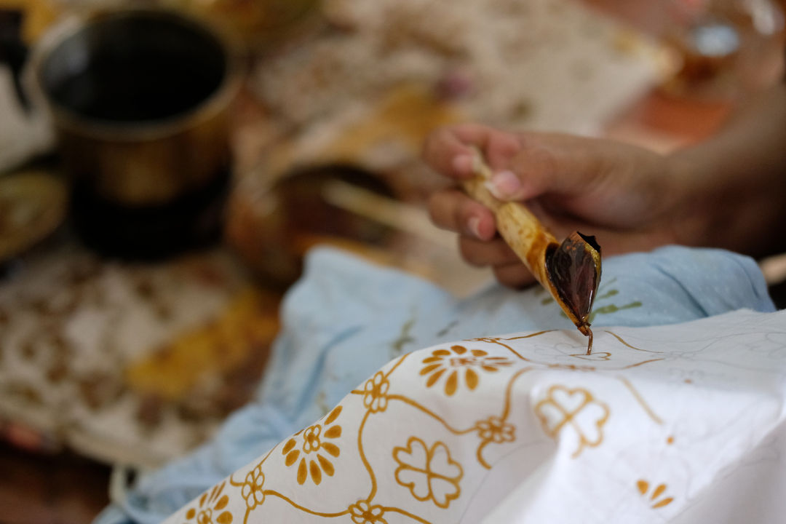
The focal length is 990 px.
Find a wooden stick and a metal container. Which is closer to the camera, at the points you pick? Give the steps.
Wooden stick: pixel (529, 240), depth ≈ 42.4 cm
Metal container: pixel (140, 120), depth ≈ 67.6 cm
Comparison: 42.4 < 67.6
Answer: wooden stick
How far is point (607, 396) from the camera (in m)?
0.349
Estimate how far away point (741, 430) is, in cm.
35.6
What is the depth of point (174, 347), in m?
0.640
